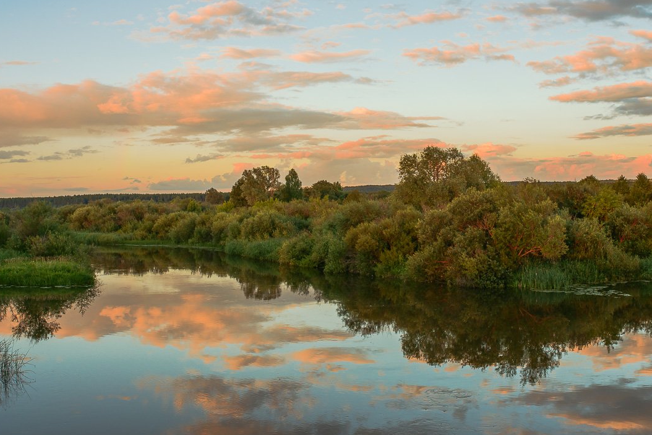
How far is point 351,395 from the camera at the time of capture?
460 inches

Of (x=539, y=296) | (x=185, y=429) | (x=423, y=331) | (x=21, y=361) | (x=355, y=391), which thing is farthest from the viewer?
(x=539, y=296)

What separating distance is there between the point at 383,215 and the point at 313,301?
12196mm

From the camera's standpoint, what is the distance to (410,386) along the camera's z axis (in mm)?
12205

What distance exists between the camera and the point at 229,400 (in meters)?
11.4

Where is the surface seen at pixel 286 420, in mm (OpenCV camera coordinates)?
(-656, 3403, 10268)

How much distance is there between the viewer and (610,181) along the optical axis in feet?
214

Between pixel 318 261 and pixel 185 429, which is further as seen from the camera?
pixel 318 261

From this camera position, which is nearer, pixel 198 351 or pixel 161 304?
pixel 198 351

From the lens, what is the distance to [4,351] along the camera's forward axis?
14762mm

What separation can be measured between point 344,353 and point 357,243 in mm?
15998

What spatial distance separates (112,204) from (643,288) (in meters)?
67.2

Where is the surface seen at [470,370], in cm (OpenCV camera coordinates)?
(319, 337, 1341)

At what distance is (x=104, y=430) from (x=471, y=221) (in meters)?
18.8

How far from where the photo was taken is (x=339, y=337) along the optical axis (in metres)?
17.2

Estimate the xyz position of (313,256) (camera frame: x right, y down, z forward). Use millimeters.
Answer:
(-681, 2220, 34619)

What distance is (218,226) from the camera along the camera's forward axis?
5431 cm

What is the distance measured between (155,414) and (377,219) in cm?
2381

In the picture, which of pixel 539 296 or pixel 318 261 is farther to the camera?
pixel 318 261

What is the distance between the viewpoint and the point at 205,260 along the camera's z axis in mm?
43402

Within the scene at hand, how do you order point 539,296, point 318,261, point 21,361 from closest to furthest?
point 21,361, point 539,296, point 318,261

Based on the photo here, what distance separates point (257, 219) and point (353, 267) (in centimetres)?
1789

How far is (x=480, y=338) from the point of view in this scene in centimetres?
1650
